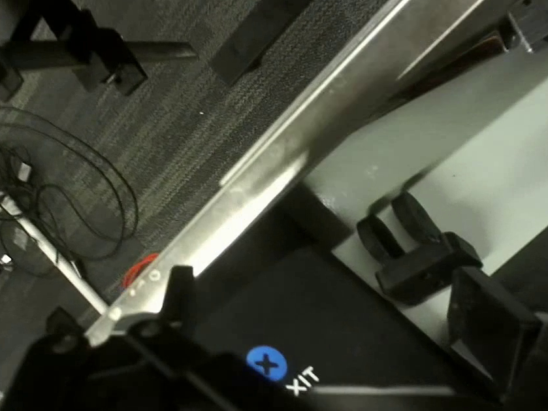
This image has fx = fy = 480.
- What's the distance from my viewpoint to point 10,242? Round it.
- Around 140 cm
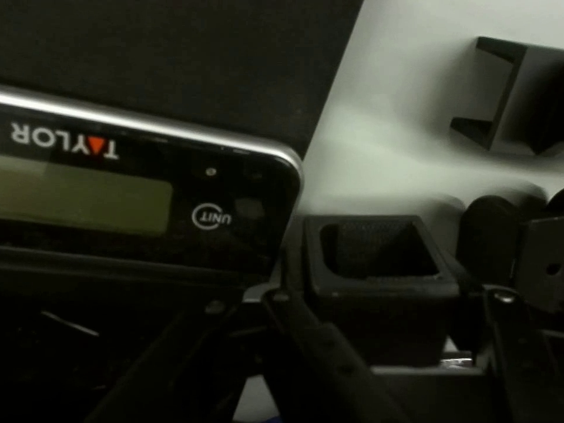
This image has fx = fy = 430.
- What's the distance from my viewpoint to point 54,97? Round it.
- Around 13 cm
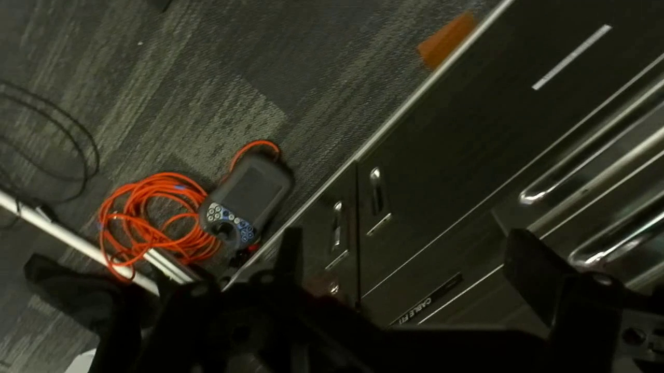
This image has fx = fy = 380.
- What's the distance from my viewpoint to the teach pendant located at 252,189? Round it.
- Around 104 cm
